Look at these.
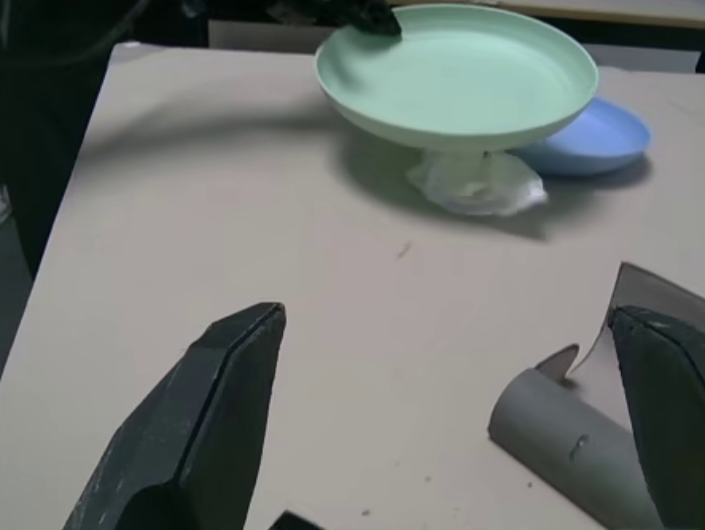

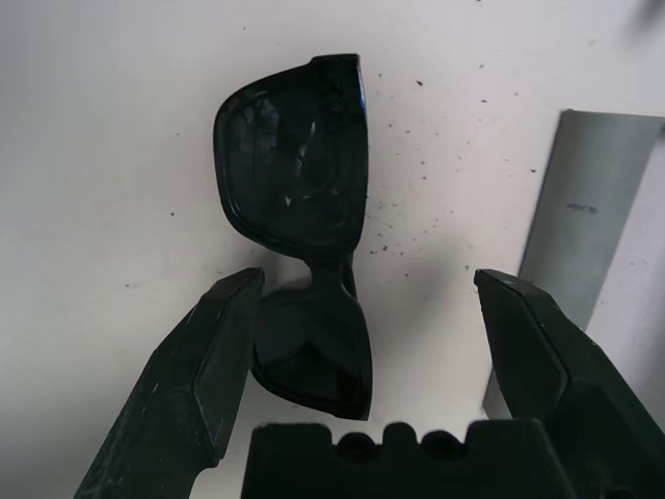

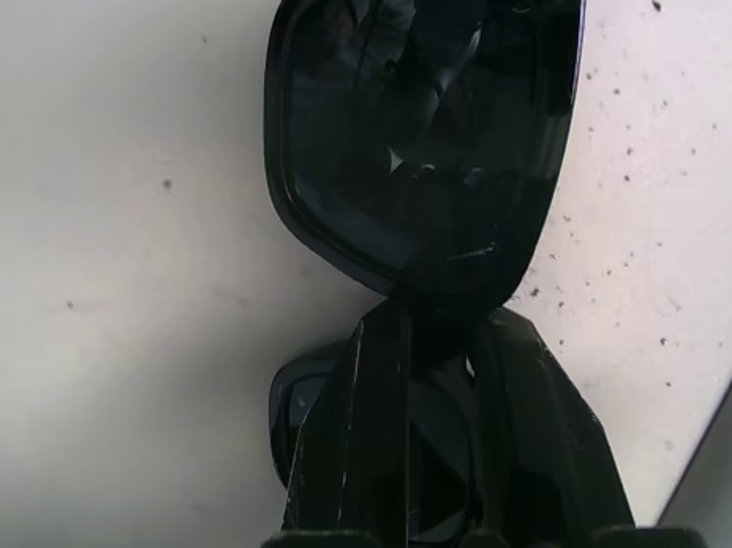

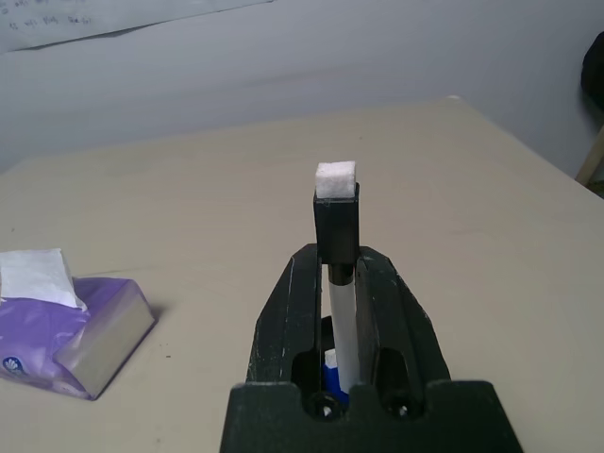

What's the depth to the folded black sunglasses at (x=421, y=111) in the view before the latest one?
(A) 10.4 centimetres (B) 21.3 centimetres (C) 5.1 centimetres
(A)
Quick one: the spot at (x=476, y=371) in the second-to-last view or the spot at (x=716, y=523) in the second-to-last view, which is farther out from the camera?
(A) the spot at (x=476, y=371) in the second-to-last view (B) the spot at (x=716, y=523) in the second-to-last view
(B)
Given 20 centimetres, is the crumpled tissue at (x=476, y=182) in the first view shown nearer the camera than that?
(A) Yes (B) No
(B)
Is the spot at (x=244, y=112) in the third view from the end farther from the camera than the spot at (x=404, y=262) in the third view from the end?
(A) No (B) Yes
(A)
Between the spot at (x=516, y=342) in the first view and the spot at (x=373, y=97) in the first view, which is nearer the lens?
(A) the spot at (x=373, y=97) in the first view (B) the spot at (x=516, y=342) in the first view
(B)
